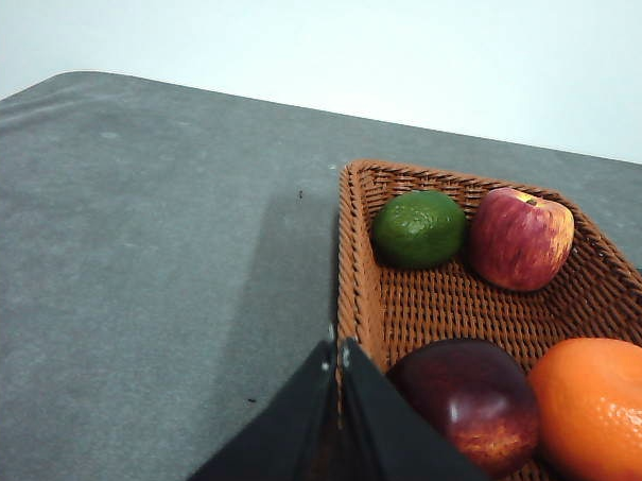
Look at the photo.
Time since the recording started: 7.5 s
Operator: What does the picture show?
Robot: A brown woven basket holding several pieces of fruit sits on a grey surface, with a dark gripper at the bottom edge.
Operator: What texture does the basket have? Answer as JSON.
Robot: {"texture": "woven"}
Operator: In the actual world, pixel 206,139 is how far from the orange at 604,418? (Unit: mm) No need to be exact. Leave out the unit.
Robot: 475
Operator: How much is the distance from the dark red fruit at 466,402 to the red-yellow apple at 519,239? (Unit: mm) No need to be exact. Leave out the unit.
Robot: 169
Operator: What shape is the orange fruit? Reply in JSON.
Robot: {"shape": "round"}
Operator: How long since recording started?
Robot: The recording started 7.5 s ago.
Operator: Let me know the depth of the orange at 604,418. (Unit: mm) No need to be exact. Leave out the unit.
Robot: 200
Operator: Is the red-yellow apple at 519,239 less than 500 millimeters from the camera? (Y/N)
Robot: Y
